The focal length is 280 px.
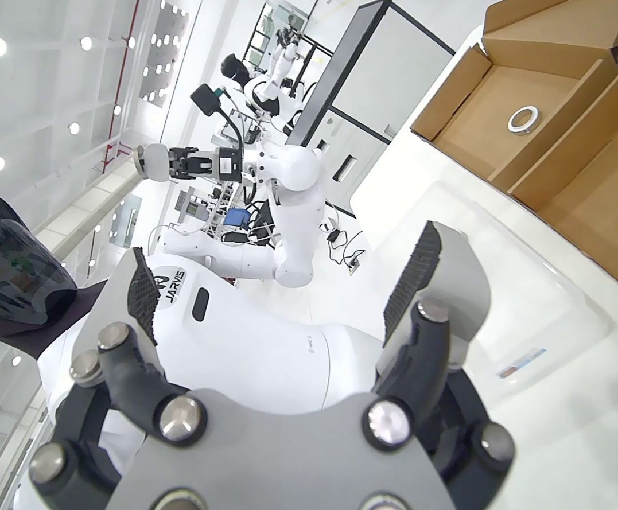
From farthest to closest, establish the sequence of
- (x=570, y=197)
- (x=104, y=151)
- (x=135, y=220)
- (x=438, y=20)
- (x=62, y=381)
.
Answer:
(x=135, y=220)
(x=104, y=151)
(x=438, y=20)
(x=570, y=197)
(x=62, y=381)

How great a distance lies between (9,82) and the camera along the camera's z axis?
2.415m

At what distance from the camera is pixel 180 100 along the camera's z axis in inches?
183.13

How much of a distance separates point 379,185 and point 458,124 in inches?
10.89

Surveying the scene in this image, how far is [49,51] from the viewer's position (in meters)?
2.694

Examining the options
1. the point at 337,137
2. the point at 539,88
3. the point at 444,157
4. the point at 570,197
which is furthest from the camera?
the point at 337,137

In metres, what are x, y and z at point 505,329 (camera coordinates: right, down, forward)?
(0.275, 0.105, 0.406)

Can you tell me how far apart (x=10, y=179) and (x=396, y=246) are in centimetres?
458.2

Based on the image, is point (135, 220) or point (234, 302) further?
point (135, 220)

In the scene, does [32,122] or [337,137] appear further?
[32,122]

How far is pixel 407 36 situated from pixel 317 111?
1.258 feet

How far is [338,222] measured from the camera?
2.857m

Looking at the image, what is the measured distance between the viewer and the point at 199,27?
406.7 centimetres

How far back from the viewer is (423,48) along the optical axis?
895mm

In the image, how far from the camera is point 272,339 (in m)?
0.501

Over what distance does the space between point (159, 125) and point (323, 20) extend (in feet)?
11.269

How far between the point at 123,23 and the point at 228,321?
5.484 metres

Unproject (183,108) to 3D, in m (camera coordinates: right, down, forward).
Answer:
(-2.350, -2.697, 4.715)

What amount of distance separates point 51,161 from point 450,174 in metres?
4.999

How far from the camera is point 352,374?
527mm

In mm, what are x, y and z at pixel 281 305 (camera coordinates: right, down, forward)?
(-369, 601, 3296)

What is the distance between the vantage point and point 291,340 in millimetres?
524

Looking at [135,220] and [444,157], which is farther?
[135,220]
